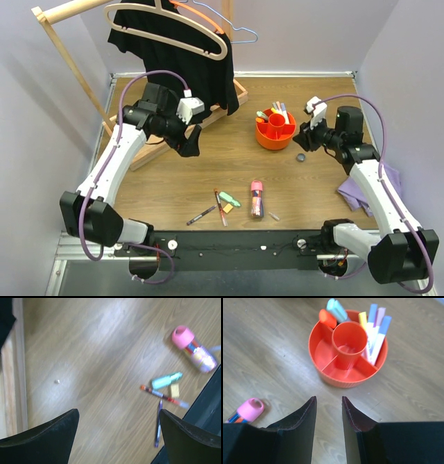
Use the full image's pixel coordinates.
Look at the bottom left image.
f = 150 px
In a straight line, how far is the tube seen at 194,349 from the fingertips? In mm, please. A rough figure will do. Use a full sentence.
The tube seen at 194,349 lies roughly 286 millimeters from the fingertips.
